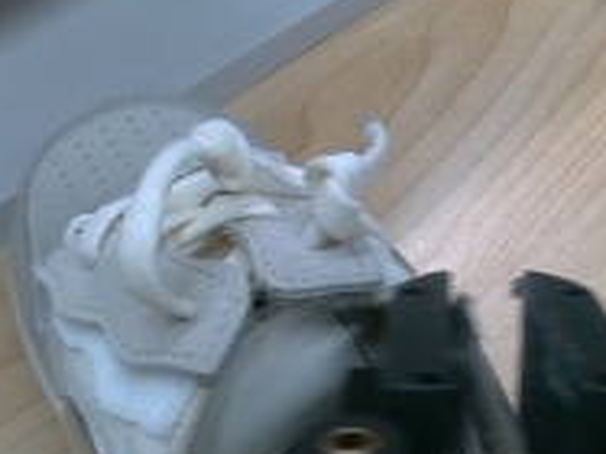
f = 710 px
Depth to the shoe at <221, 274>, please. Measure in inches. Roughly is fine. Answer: Looks like 4 in.
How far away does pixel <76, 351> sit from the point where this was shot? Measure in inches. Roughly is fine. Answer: Pixel <76, 351> sits about 4 in away.
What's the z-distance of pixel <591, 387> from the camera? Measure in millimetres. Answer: I'd estimate 72 mm.
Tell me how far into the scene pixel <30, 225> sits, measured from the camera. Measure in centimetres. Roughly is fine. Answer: Close to 15 cm.
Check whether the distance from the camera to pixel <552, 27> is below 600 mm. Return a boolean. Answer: True
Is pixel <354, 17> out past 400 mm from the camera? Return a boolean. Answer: False
